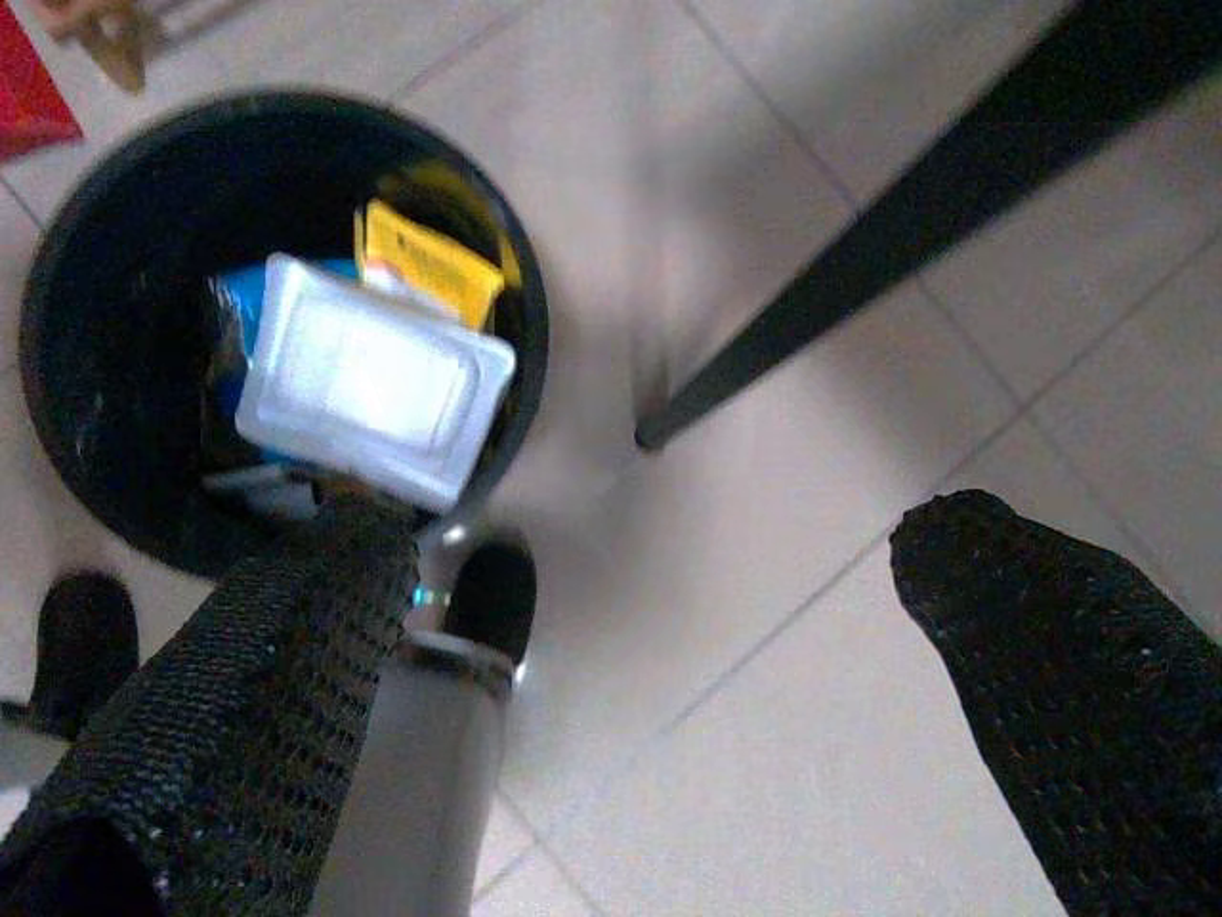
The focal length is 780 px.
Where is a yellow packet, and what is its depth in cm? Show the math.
Position in the image: (396, 247)
Edge pixels: (358, 232), (489, 303)
Apparent size = sqrt((489 - 358)**2 + (303 - 232)**2) = 149 px
Physical size ~ 9.7 cm
Depth = focal length * physical size / apparent size = 780 * 9.7 / 149 = 50.8 cm
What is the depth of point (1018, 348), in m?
0.663
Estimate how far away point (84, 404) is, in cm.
42.5
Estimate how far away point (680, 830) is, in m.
0.602
